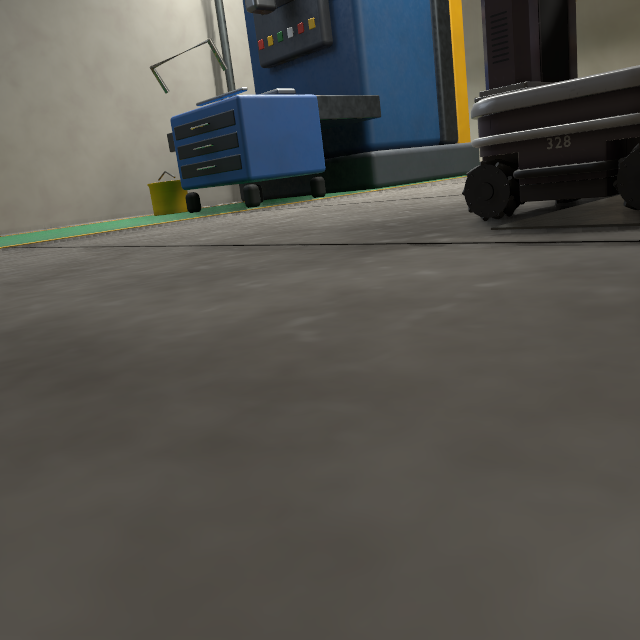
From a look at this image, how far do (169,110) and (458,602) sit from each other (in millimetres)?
7335

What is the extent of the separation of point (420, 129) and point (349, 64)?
0.89m

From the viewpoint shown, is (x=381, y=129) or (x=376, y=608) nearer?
(x=376, y=608)

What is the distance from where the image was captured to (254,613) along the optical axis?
0.19m

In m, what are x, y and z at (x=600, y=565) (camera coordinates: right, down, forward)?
(0.087, 0.076, 0.188)

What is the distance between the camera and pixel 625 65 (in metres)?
6.52

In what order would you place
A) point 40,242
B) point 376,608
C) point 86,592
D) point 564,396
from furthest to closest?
point 40,242, point 564,396, point 86,592, point 376,608

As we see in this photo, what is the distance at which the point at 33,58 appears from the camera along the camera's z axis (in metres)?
5.88

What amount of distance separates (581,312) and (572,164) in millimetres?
729

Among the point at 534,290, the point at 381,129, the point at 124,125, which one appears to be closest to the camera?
the point at 534,290

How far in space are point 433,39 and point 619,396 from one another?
5793 mm

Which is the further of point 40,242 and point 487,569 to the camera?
point 40,242

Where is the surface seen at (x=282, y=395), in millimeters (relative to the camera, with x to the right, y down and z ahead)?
(-23, 47, 377)

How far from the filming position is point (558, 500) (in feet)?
0.74

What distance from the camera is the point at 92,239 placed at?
263.9cm

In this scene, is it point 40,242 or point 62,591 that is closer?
point 62,591

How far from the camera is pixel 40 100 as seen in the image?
5959mm

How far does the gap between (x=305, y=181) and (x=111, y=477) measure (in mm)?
5301

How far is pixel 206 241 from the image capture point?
170.5 cm

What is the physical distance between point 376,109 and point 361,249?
401.4 centimetres

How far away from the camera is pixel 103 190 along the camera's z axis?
644.8 cm

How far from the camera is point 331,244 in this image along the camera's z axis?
1184 millimetres

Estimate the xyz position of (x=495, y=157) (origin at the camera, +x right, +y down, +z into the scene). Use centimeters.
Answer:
(37.5, -34.7, 129.9)
